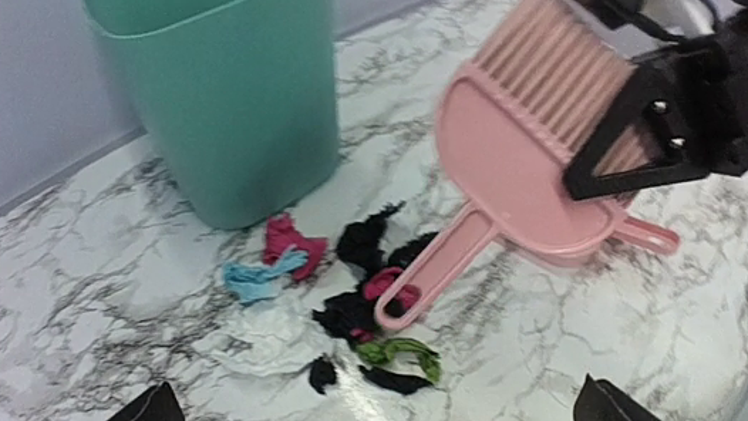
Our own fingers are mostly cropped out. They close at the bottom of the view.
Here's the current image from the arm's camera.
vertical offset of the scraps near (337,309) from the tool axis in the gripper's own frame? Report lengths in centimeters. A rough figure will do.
Move the gripper 20 centimeters down.
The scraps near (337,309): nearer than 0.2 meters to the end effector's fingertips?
No
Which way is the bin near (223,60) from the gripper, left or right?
The answer is left.
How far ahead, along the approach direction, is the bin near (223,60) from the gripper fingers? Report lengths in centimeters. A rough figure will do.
28 centimeters.
